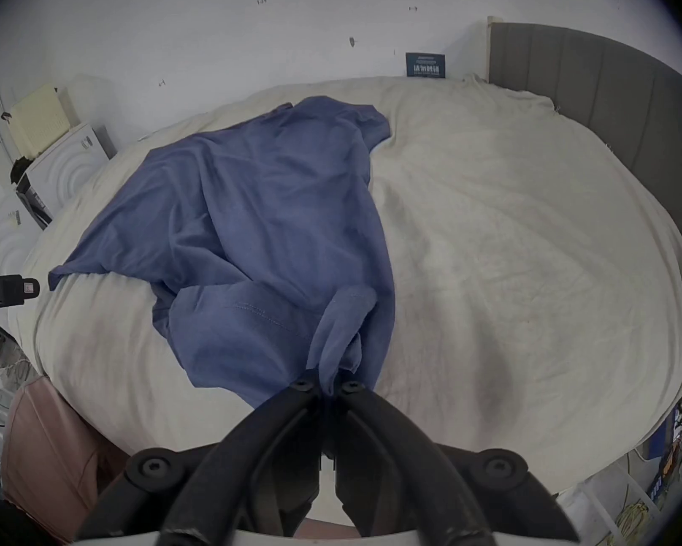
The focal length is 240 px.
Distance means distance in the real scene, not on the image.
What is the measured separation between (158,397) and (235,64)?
124.2 centimetres

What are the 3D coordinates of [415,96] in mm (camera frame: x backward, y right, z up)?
(-473, 193, 435)

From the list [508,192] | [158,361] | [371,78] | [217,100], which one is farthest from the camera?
[217,100]

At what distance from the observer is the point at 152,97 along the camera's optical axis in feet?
2.574

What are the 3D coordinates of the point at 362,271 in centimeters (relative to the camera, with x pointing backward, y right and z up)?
(-17.3, 1.5, 0.1)

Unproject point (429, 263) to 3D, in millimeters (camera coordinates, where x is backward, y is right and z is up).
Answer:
(-185, 72, 8)

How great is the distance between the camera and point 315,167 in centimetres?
25.4

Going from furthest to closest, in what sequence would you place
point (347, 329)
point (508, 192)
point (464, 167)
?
1. point (464, 167)
2. point (508, 192)
3. point (347, 329)

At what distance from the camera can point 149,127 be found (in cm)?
92.2

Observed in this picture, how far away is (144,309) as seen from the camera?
0.625ft

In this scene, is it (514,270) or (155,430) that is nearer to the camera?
(155,430)

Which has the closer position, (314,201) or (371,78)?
(314,201)

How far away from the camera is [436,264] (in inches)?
7.22

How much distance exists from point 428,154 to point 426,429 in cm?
30.3

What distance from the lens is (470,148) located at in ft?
0.935

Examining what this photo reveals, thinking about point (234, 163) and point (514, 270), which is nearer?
point (514, 270)

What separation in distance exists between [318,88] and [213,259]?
77.8 cm

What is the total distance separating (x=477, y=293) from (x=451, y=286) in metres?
0.021

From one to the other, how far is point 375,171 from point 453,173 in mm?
95

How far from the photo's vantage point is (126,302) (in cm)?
19.7

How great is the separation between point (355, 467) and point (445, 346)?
0.335 feet

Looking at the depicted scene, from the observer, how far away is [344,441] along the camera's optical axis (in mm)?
78

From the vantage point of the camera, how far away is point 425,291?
171mm
